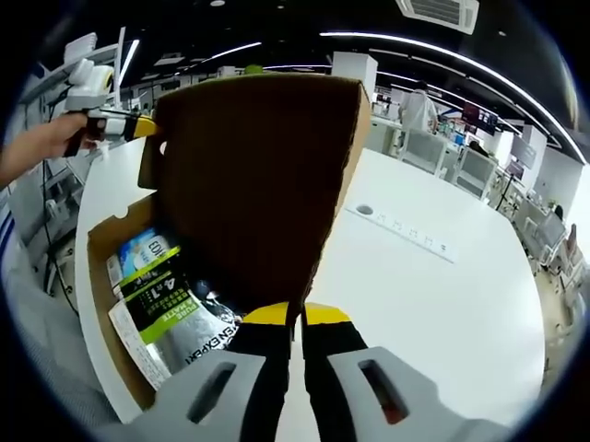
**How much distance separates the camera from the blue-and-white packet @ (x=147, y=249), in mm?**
In camera coordinates, the blue-and-white packet @ (x=147, y=249) has a depth of 235 mm.

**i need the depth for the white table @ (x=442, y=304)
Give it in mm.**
The distance from the camera to the white table @ (x=442, y=304) is 232 mm.

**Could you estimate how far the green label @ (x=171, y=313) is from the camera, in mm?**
The green label @ (x=171, y=313) appears at a camera distance of 145 mm.

